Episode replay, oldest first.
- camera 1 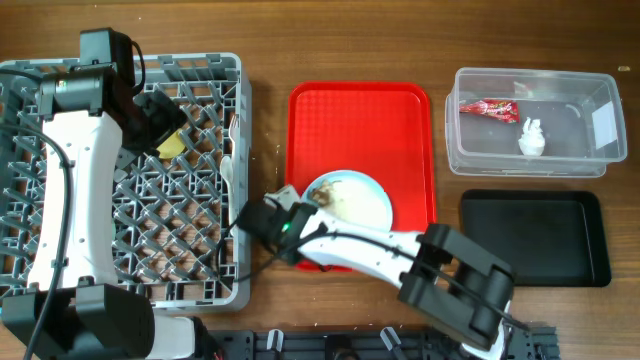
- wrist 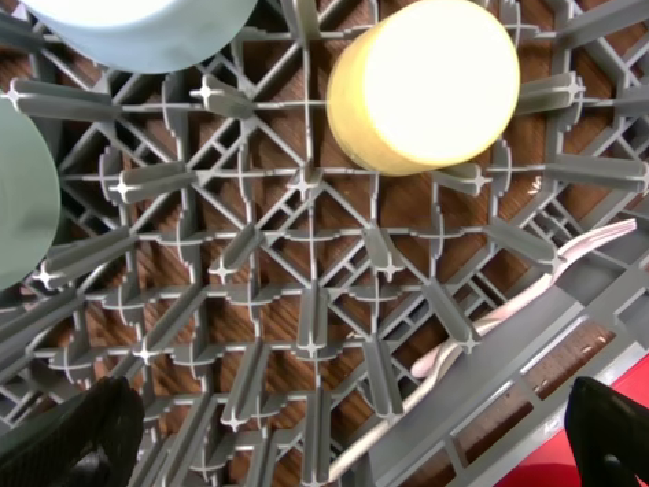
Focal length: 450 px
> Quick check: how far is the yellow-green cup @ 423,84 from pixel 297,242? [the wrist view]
14.2 centimetres
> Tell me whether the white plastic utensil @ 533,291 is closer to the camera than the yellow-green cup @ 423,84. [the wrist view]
No
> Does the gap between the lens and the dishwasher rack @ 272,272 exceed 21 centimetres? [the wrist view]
Yes
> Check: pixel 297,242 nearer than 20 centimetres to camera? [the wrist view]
No
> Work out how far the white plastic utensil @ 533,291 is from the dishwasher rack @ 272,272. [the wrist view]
15.8 centimetres
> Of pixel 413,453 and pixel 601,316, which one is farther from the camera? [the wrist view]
Pixel 413,453
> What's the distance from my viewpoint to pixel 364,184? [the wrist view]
26.7 centimetres
